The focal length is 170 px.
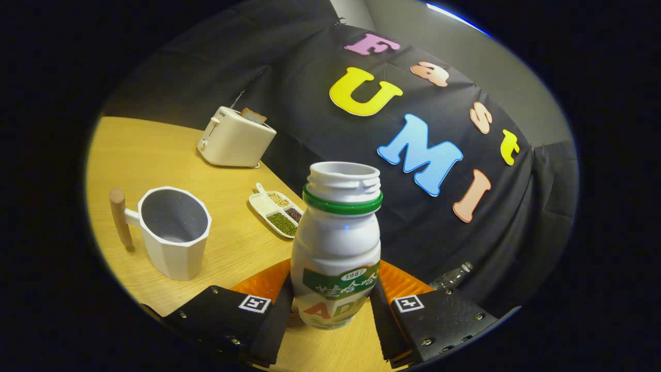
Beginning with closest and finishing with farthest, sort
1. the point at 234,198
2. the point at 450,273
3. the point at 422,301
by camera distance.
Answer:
the point at 422,301
the point at 450,273
the point at 234,198

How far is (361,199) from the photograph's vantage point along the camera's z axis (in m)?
0.080

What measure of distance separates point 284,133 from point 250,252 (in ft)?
2.287

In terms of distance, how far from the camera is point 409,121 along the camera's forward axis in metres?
0.656

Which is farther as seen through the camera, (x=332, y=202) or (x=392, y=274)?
(x=392, y=274)

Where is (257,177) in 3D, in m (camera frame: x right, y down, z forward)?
(-0.261, -0.058, 0.533)

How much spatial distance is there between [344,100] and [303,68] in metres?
0.404

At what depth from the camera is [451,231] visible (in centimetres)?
64.6

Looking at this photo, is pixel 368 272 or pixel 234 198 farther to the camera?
pixel 234 198

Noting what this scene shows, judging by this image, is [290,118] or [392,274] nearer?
[392,274]

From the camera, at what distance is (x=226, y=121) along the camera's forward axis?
355mm

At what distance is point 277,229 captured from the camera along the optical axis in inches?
13.32

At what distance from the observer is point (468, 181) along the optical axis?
24.43 inches

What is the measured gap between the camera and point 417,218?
67.8cm

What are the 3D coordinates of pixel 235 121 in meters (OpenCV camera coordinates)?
(-0.270, -0.224, 0.368)

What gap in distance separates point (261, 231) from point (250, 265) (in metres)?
0.105

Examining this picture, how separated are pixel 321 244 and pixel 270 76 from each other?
1168 mm

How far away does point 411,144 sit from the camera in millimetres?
663

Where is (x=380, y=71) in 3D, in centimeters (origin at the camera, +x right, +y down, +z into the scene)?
(25.1, -75.0, 65.7)

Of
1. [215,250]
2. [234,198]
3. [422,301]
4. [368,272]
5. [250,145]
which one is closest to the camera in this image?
[422,301]

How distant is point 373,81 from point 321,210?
91.1cm

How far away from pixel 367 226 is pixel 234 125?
47.1 centimetres

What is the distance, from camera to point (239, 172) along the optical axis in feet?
1.608
